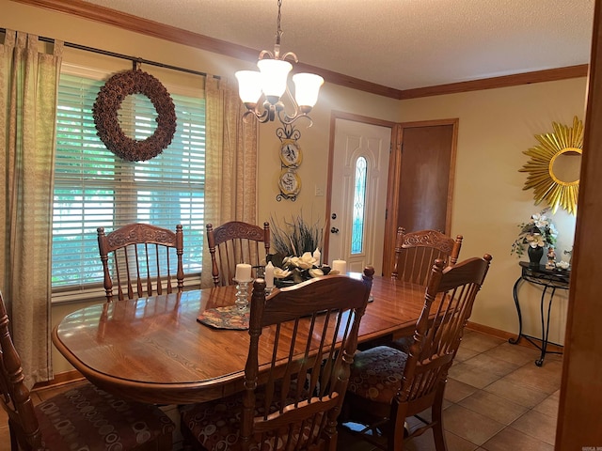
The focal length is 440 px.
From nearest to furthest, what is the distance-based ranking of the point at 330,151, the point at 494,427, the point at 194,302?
the point at 194,302
the point at 494,427
the point at 330,151

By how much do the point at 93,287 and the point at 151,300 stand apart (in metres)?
1.07

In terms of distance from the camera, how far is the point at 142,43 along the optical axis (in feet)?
10.0

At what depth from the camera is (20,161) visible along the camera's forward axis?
101 inches

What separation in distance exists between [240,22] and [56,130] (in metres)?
1.39

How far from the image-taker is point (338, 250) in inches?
179

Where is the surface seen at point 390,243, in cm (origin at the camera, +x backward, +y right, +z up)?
(-498, 103, -21)

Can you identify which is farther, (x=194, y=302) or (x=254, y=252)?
(x=254, y=252)

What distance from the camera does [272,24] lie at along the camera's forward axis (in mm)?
3010

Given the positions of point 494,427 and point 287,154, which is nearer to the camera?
point 494,427

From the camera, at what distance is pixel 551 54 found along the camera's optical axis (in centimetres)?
336

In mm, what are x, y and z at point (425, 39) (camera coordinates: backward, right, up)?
(-3164, 906, 1350)

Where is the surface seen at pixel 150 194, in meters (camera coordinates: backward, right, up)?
(-3.20, -1.10, 0.22)

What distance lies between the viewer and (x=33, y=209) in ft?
8.55

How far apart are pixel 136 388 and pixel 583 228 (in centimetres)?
119

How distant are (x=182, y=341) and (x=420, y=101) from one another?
401 centimetres

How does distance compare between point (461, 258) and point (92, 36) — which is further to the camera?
point (461, 258)

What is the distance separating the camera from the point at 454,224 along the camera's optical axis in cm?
450

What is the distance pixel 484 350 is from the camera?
3777 millimetres

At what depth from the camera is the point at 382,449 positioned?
1968mm

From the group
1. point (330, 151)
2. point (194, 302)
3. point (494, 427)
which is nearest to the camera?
point (194, 302)

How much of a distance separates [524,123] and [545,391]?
7.62ft

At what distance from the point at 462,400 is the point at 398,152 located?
9.40ft
